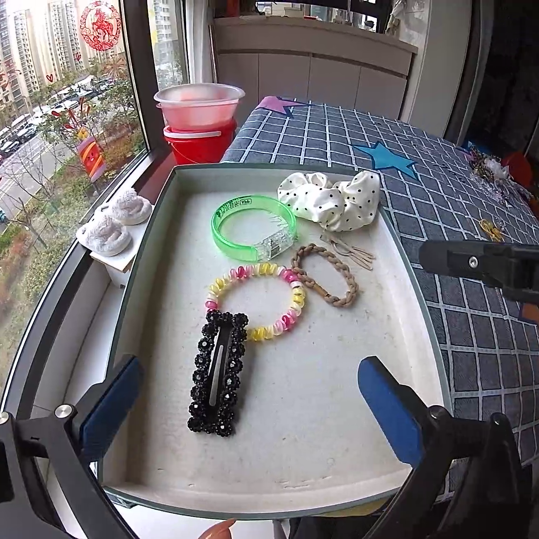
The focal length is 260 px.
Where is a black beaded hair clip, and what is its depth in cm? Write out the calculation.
Position in the image: (218, 362)
Endpoints: (195, 369), (238, 375)
Apparent size = sqrt((238 - 195)^2 + (375 - 369)^2) = 43 px
Physical size ≈ 2.6 cm
Distance from the camera = focal length * physical size / apparent size = 260 * 2.6 / 43 = 15.7 cm
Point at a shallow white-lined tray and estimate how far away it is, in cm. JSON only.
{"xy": [308, 448], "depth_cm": 13.2}
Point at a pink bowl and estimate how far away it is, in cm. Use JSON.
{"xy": [190, 107], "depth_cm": 80.0}
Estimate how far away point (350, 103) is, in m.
1.140
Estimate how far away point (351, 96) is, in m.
1.103
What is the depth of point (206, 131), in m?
0.928
